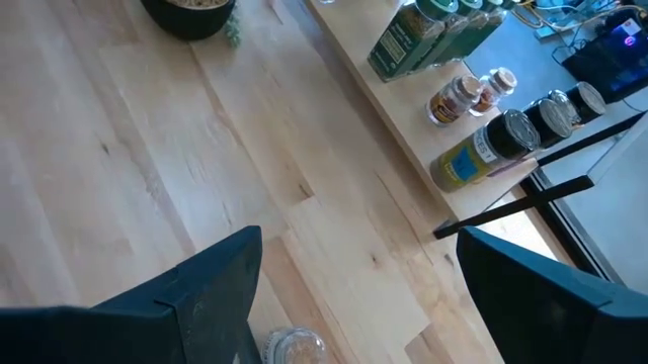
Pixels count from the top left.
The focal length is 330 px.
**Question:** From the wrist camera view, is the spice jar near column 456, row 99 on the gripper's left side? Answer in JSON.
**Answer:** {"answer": false}

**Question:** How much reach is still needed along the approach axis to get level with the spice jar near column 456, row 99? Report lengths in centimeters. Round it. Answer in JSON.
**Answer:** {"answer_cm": 29}

